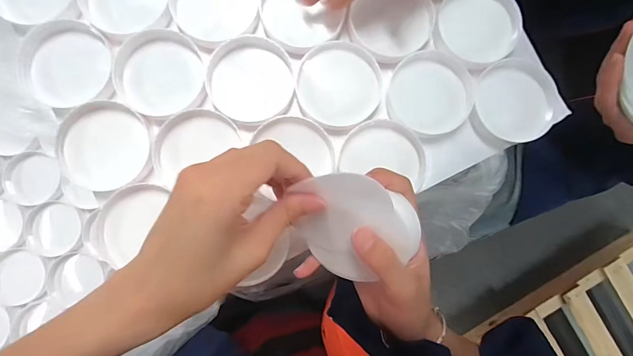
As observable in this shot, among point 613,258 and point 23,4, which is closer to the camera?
point 23,4

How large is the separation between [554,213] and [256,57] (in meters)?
1.26

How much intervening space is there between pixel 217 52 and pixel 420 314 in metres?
0.27

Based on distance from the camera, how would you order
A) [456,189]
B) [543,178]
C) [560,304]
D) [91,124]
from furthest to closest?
1. [560,304]
2. [543,178]
3. [456,189]
4. [91,124]

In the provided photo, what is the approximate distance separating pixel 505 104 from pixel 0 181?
0.65 m

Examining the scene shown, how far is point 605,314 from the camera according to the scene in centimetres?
124.5

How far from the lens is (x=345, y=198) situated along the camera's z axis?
22.8cm

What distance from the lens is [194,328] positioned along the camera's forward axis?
1.556 feet

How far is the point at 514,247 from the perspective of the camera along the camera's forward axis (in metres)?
1.22

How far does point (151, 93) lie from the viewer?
1.055 feet

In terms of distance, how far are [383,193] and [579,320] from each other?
1290 millimetres

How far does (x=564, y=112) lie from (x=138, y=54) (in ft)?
1.31

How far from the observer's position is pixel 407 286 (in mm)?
240

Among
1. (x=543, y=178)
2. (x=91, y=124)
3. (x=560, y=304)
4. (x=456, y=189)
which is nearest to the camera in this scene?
(x=91, y=124)

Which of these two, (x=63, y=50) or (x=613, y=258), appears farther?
(x=613, y=258)

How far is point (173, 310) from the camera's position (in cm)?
20.7

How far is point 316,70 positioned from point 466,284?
1.14 meters

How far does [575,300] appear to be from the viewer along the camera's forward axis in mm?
1119

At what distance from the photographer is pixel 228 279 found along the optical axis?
20.8 centimetres

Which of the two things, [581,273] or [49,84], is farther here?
[581,273]

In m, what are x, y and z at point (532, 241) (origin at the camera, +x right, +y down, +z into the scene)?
(0.738, 0.217, 1.206)

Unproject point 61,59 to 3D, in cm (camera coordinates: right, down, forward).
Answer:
(-22.8, -10.6, 31.7)

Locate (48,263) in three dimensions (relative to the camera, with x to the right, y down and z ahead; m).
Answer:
(-0.381, 0.122, 0.503)
